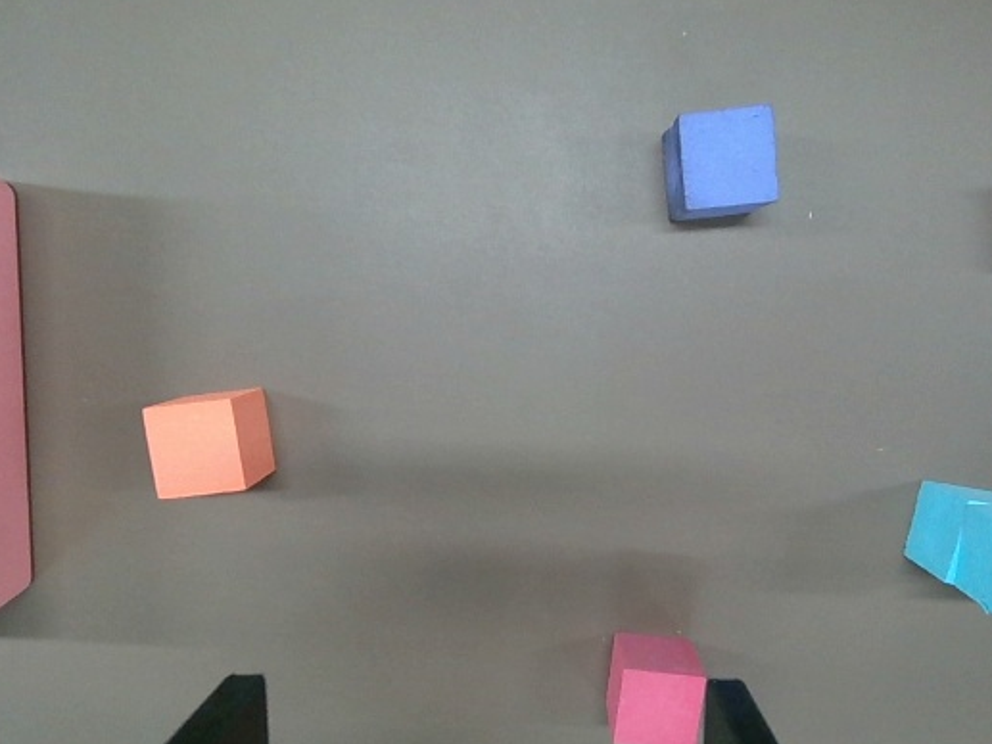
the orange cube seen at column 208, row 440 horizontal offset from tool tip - Left 20.5 centimeters
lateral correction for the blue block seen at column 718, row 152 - Right
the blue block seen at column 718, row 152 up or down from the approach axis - Up
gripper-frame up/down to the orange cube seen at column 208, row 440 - Up 1.7 centimeters
